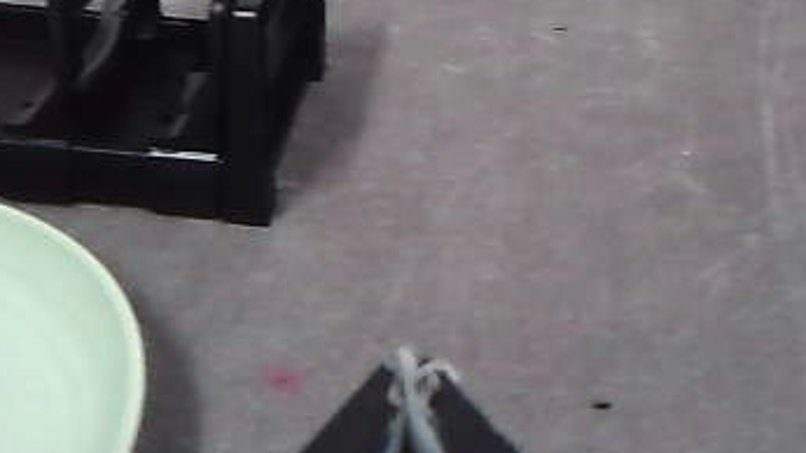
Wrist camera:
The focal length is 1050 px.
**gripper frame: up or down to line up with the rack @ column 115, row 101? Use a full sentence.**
To aim directly at the rack @ column 115, row 101, the end effector must shift, in its own frame, down.

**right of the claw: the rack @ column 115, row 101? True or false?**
False.

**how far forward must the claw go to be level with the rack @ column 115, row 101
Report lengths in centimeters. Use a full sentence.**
Moving straight along its axis, the tool tip reaches the level of the rack @ column 115, row 101 after 27.0 cm.

